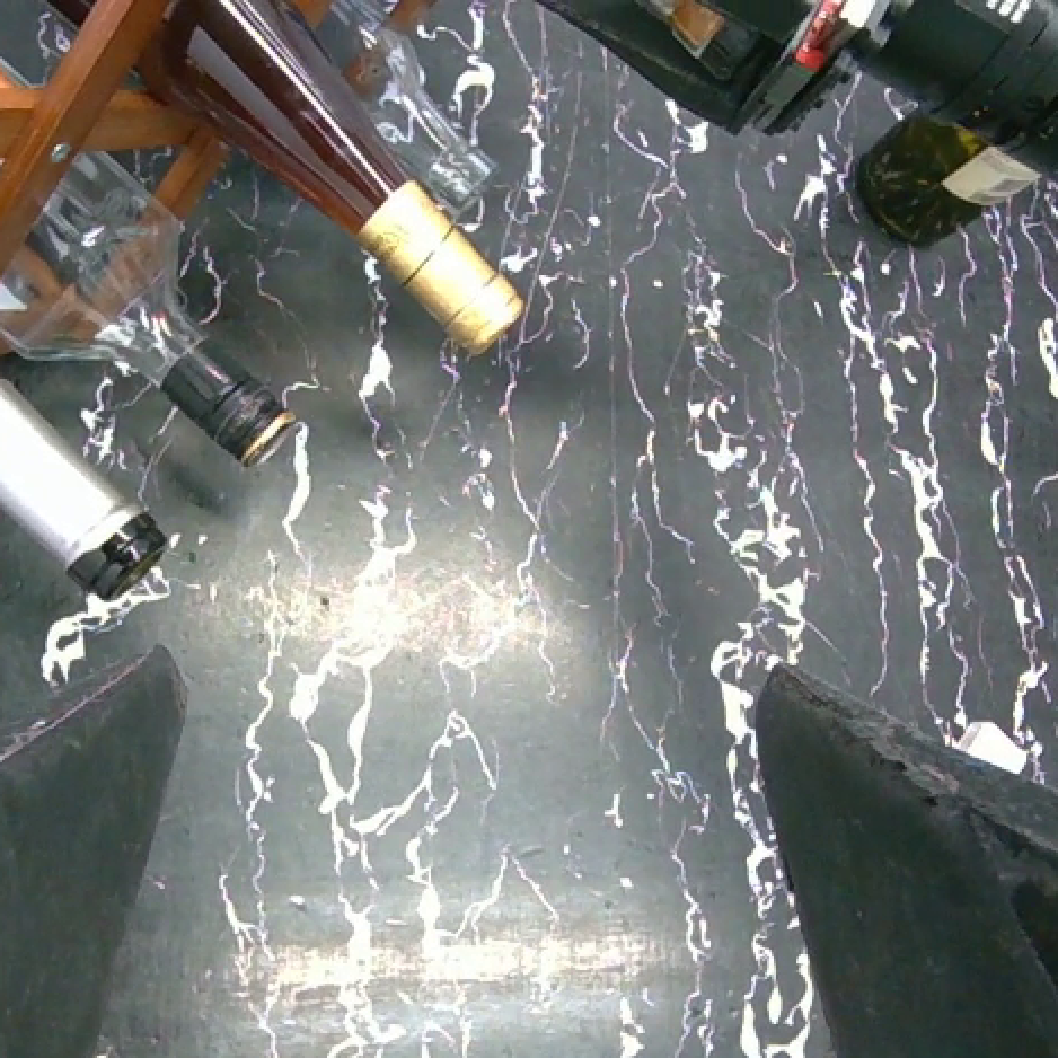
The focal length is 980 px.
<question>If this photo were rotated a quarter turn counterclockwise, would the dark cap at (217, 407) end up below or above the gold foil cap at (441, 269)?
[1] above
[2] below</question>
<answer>[2]</answer>
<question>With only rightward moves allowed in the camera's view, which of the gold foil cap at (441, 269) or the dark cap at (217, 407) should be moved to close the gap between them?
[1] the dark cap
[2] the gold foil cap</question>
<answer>[1]</answer>
